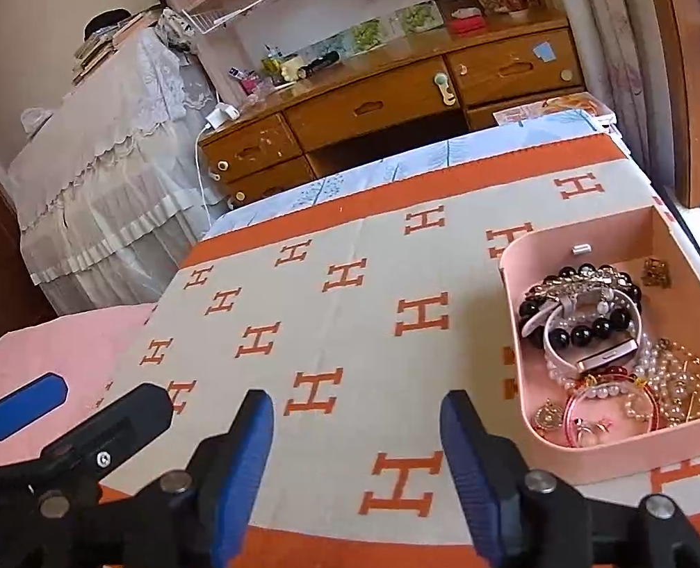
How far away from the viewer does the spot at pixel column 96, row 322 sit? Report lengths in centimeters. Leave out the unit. 103.6
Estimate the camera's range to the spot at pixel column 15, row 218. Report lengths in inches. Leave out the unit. 103.2
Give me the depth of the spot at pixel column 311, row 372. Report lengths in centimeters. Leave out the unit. 35.6
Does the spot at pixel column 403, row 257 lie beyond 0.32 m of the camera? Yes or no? yes
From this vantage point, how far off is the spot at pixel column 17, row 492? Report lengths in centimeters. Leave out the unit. 8.0
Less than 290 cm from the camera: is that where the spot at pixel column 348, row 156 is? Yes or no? yes
